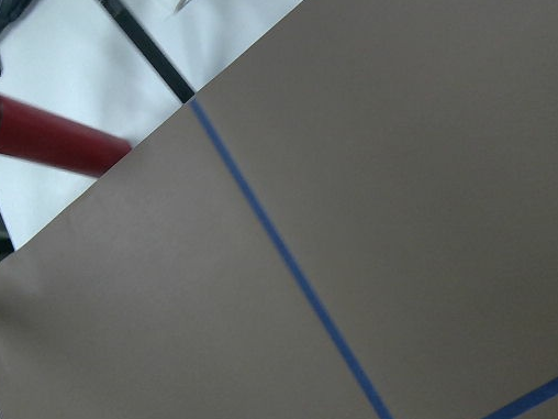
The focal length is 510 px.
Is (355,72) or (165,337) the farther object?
(165,337)

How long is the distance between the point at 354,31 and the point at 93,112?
0.42m

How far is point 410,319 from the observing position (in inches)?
16.34

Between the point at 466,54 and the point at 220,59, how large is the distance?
0.33 metres

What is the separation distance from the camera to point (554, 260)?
0.38 metres

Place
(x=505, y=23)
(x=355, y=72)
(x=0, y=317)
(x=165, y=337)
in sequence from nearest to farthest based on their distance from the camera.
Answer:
(x=505, y=23) → (x=355, y=72) → (x=165, y=337) → (x=0, y=317)

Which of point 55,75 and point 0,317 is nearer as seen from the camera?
point 0,317

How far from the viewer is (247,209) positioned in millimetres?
492

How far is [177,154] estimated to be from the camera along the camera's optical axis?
1.752ft

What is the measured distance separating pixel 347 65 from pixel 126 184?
0.26 metres

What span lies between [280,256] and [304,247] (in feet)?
0.08

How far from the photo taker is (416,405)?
0.40 meters

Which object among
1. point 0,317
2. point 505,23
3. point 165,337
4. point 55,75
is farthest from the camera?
point 55,75

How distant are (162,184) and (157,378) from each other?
0.20m

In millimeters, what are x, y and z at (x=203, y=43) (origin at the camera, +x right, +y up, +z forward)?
(-96, 213, 667)

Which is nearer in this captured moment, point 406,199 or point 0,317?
point 406,199

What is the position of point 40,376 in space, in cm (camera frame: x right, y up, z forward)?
(-26.3, -18.4, 57.1)

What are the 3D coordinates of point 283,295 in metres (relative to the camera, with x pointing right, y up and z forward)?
(0.005, -0.078, 0.464)

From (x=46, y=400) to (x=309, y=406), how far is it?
1.006 ft

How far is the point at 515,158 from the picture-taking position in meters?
0.40

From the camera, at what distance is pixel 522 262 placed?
1.264 ft

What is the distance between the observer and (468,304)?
0.40 meters

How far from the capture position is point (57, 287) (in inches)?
22.77
